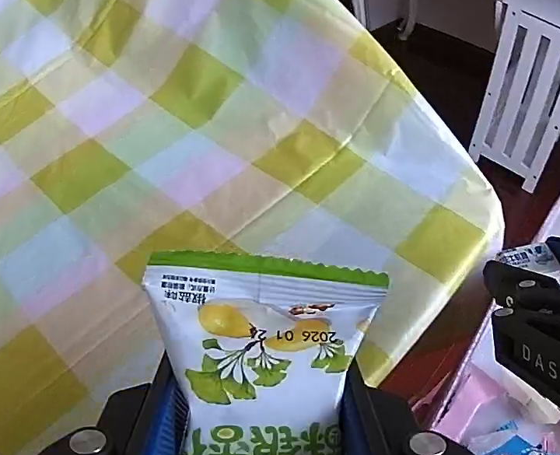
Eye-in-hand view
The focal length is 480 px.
Input: How much distance lies between the green-and-white packet located at (x=263, y=386) and the surface at (x=232, y=149), point to point?
a) 9.9 in
b) 16.1 in
c) 3.7 in
d) 6.1 in
Output: a
Input: What depth does the camera see the surface at (x=271, y=437) at?
a) 3.6 in
b) 7.1 in
Output: a
Input: Estimate depth: the green-and-white packet located at (x=263, y=386).
a) 13.7 in
b) 26.6 in
c) 3.6 in
d) 7.1 in
Output: c
Input: Which is nearer in depth, the surface at (x=14, y=400) or the surface at (x=232, y=149)?
a) the surface at (x=232, y=149)
b) the surface at (x=14, y=400)
Output: b
